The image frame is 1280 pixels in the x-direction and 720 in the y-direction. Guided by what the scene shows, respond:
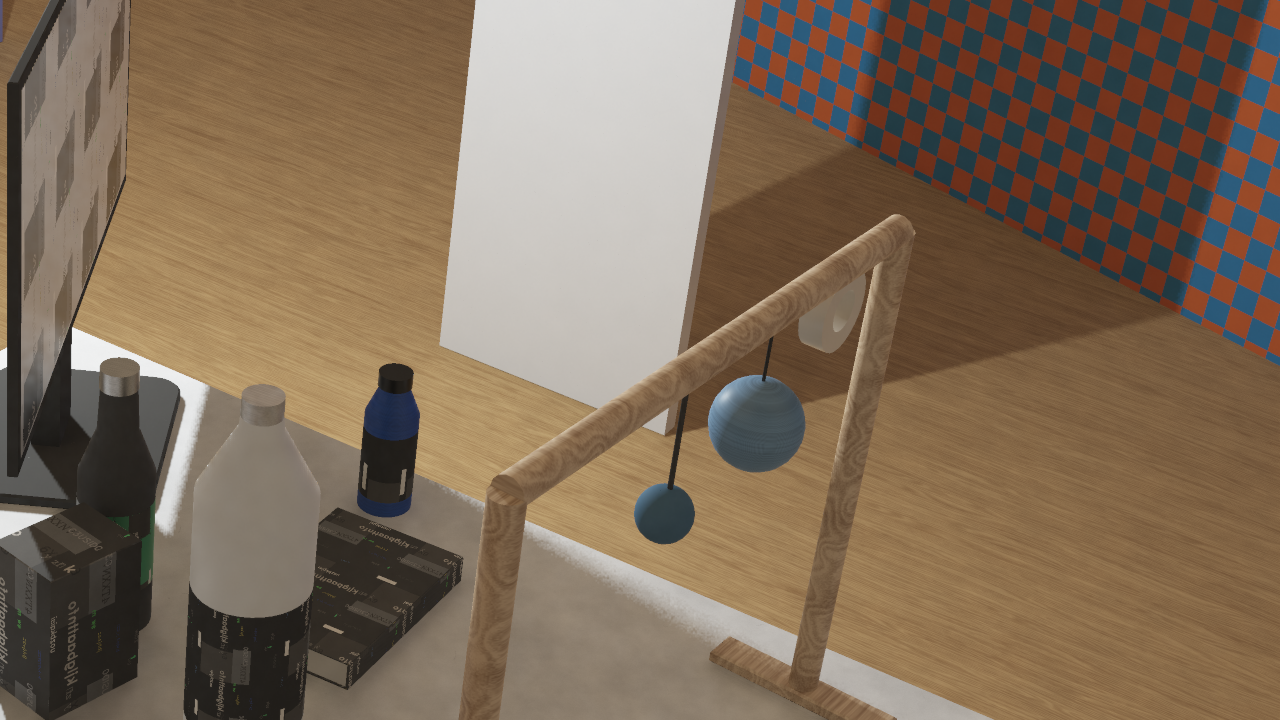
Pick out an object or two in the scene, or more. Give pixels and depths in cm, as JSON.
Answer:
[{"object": "ball", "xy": [756, 424], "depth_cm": 155.1}, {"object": "bottle", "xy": [389, 444], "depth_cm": 199.4}]

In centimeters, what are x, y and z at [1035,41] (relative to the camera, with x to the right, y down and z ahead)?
(73.0, -58.8, 427.5)

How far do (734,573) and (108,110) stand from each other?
4.790ft

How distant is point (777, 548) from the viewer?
3.35m

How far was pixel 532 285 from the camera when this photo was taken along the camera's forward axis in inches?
141.41

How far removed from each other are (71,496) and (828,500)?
2.160 ft

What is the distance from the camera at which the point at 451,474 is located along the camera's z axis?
134.23 inches

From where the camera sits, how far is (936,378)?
12.679ft

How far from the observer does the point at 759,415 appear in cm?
155.2

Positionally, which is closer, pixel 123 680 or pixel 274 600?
pixel 274 600

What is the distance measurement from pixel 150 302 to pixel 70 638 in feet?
6.80

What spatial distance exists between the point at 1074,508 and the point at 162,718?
2.08 metres

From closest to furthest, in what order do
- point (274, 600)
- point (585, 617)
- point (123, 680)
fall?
point (274, 600), point (123, 680), point (585, 617)

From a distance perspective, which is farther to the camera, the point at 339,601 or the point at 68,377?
the point at 68,377

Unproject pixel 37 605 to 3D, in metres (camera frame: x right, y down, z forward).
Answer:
(-0.440, 0.179, 1.692)

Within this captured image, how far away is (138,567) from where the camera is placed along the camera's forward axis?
5.712ft

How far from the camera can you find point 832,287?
1581 mm

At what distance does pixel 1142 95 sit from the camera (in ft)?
13.57
